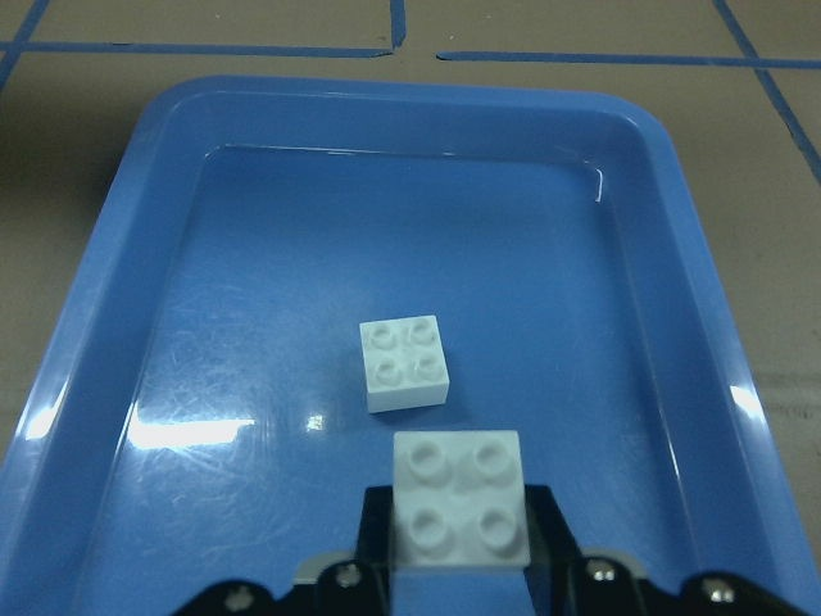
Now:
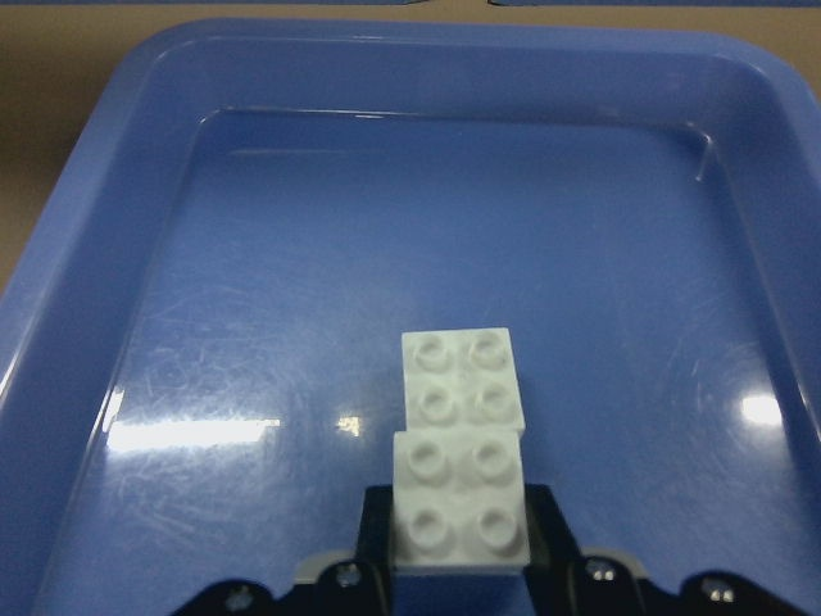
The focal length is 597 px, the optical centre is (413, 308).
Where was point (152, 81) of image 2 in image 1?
[169, 126]
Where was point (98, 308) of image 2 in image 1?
[135, 301]
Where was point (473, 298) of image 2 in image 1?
[416, 295]
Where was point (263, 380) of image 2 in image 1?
[259, 354]
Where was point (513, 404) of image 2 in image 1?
[437, 367]
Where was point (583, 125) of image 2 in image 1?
[506, 161]
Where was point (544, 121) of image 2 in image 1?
[477, 158]
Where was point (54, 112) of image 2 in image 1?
[85, 145]
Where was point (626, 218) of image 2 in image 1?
[534, 236]
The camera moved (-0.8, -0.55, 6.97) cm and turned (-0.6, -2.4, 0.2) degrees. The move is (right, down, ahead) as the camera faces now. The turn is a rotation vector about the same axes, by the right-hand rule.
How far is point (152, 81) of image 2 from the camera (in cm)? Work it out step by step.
Same point in image 1: (169, 126)
Lens distortion: small
Corrected for the turn = (169, 126) rotated by (0.6, 2.4, -0.2) degrees = (196, 123)
Disparity in x = 196 - 152 = 44 px
Pixels from centre = 196 - 413 = -217 px
Depth = (focal length * move right - pixels from centre * move ahead) / disparity = (597 * (-0.8) - (-217) * 6.97) / 44 = (-477.6 - (-1512.49)) / 44 = 1034.89 / 44 = 23.5 cm
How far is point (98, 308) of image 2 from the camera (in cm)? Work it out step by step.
Same point in image 1: (135, 301)
Lens distortion: small
Corrected for the turn = (135, 301) rotated by (0.6, 2.4, -0.2) degrees = (165, 296)
Disparity in x = 165 - 98 = 67 px
Pixels from centre = 165 - 413 = -248 px
Depth = (focal length * move right - pixels from centre * move ahead) / disparity = (597 * (-0.8) - (-248) * 6.97) / 67 = (-477.6 - (-1728.56)) / 67 = 1250.96 / 67 = 18.7 cm
